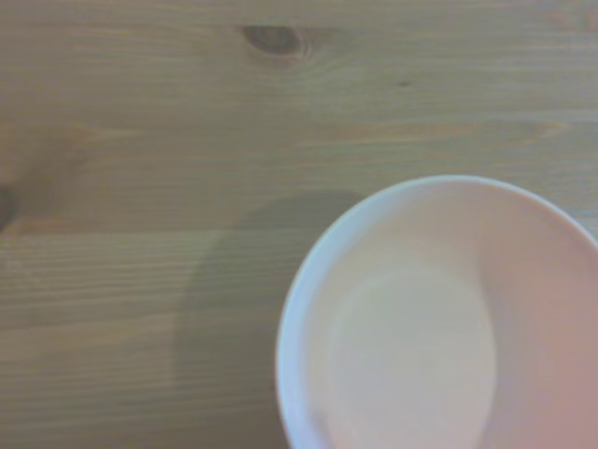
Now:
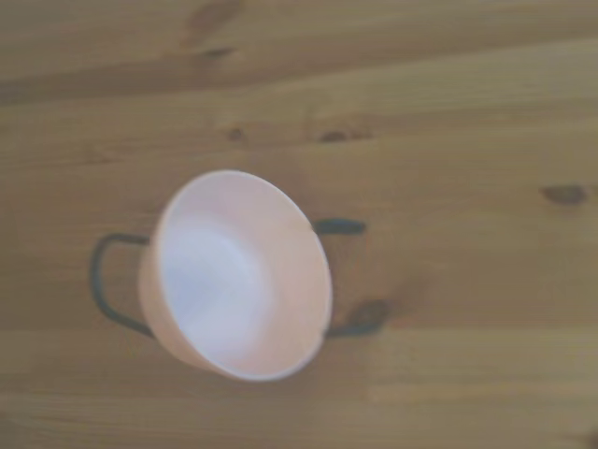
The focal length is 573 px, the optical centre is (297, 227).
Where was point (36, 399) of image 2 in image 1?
out of view
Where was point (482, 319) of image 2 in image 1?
[194, 243]
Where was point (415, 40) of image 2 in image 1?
out of view
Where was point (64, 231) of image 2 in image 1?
out of view
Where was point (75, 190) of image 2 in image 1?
out of view
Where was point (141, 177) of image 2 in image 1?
out of view
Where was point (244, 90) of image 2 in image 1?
out of view
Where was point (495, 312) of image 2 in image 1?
[213, 234]
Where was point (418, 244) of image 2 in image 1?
[103, 129]
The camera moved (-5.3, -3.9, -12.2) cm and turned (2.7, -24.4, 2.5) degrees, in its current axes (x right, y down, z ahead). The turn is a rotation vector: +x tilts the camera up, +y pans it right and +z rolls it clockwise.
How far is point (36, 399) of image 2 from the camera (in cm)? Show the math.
Same point in image 1: out of view, so can't triangulate
Estimated depth ≈ 42.5 cm
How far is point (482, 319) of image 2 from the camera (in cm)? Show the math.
Same point in image 1: (194, 243)
Lens distortion: small
With the camera's turn undone = (194, 243) rotated by (-2.7, 24.4, -2.5) degrees = (444, 270)
Shift in y = 270 - 319 = -49 px
Pixels from centre = 270 - 227 = 43 px
Depth = (focal length · move down - pixels from centre · move ahead) / shift = (573 · (-3.9) - 43 · (-12.2)) / (-49) = (-2234.7 - (-524.6)) / (-49) = -1710.1 / (-49) = 34.9 cm
